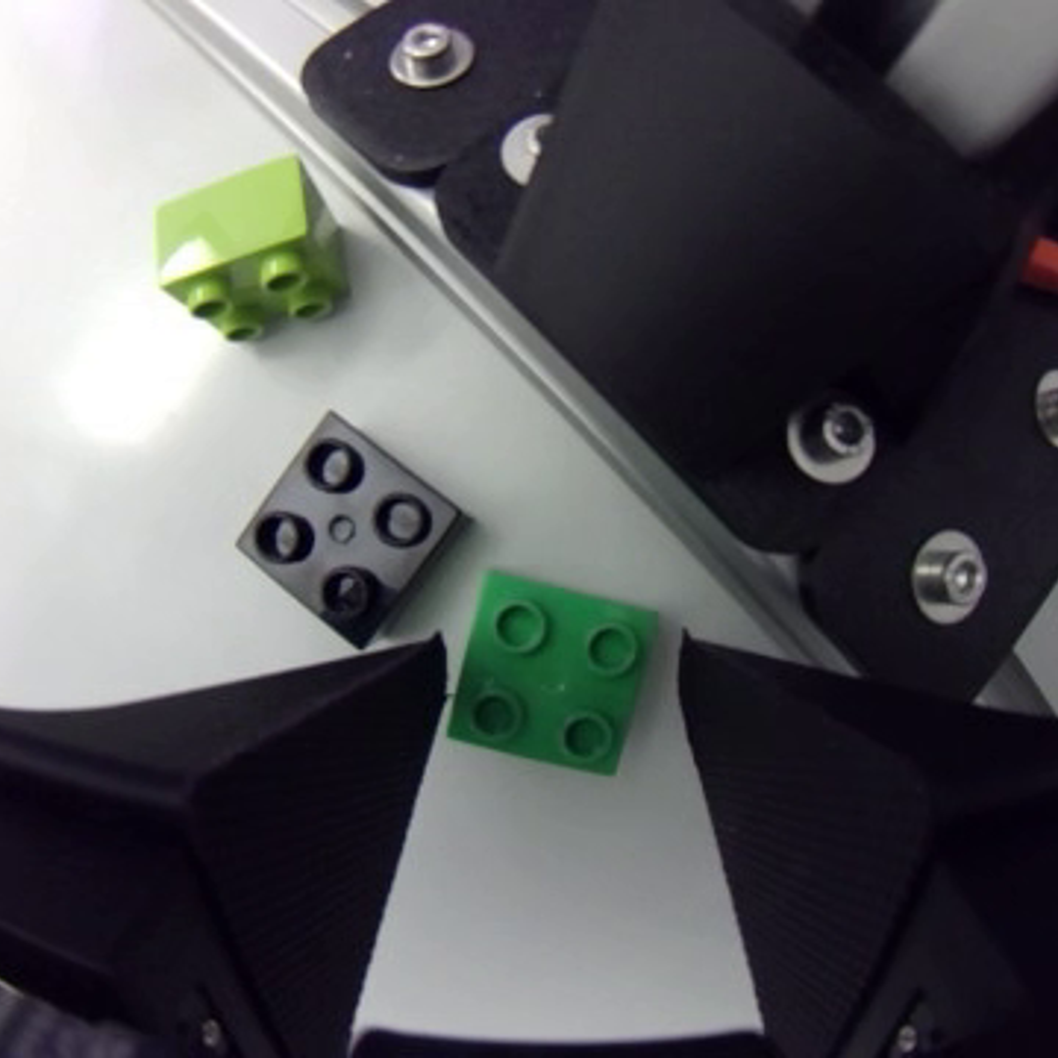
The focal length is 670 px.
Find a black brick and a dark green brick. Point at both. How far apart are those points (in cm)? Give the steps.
Black brick: at (348, 527), depth ≈ 11.5 cm
Dark green brick: at (551, 662), depth ≈ 11.3 cm
Offset across the image ≈ 4.3 cm
Depth offset = 11.5 - 11.3 = 0.2 cm
Straight-line distance = sqrt(offset across the image^2 + depth offset^2) = sqrt(4.3^2 + 0.2^2) = 4.3 cm
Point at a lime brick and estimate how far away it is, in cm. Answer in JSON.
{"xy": [248, 242], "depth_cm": 10.7}
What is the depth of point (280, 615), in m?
0.13
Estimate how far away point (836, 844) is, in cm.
5.4
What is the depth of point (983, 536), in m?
0.09
